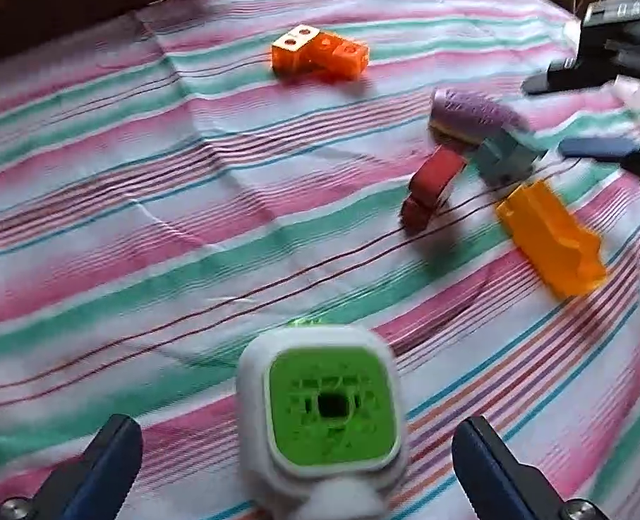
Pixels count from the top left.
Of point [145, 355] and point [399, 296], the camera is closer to point [145, 355].
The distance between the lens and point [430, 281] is 20.0 centimetres.
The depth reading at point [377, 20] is 36.9 centimetres.
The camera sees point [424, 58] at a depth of 33.6 centimetres.
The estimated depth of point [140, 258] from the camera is 18.6 centimetres.
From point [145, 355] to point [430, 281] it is 13.1 centimetres.
